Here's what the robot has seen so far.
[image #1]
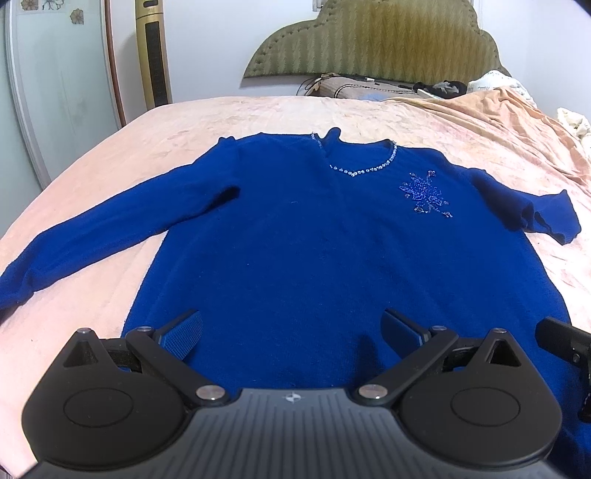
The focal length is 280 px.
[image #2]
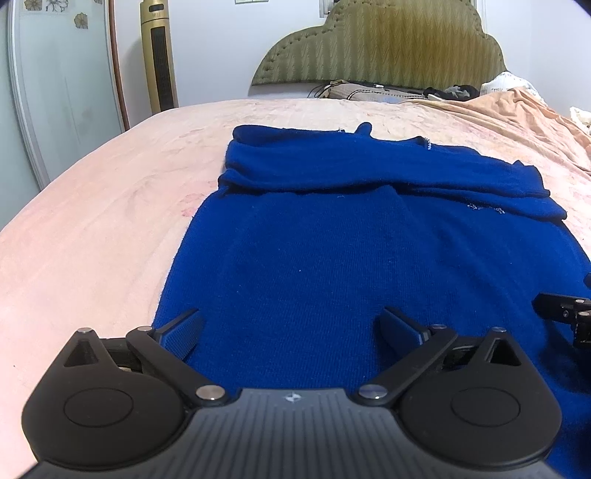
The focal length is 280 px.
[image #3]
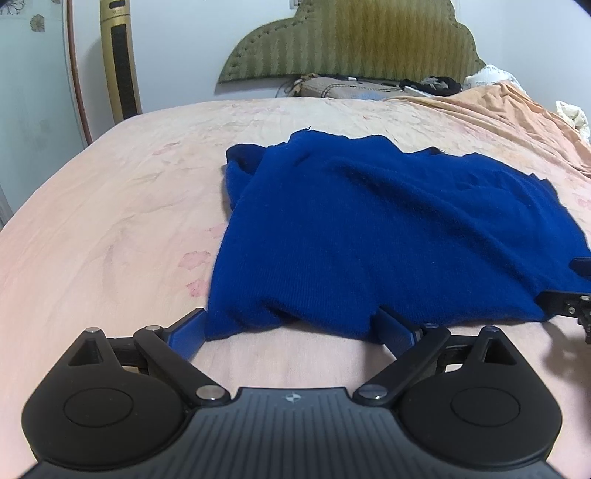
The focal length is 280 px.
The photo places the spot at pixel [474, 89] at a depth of 664 millimetres.
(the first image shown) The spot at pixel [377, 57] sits 1266 millimetres from the camera.
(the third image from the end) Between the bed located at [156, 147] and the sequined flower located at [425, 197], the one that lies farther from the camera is the bed.
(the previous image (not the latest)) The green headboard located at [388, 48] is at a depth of 1199 millimetres.
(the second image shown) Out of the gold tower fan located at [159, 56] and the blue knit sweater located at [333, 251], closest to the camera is the blue knit sweater.
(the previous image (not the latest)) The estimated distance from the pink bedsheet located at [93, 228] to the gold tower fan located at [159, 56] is 1129 millimetres.
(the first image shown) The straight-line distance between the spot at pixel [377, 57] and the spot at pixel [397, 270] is 1578 millimetres.
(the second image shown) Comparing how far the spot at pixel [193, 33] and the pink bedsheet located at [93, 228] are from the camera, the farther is the spot at pixel [193, 33].
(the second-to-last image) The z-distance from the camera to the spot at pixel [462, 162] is 290 millimetres.
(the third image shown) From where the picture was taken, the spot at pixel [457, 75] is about 1429 millimetres away.
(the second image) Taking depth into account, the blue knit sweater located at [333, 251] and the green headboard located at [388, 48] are 1598 millimetres apart.
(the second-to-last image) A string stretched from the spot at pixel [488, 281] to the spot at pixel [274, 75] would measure 1436 millimetres.
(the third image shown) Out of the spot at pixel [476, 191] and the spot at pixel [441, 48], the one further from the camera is the spot at pixel [441, 48].
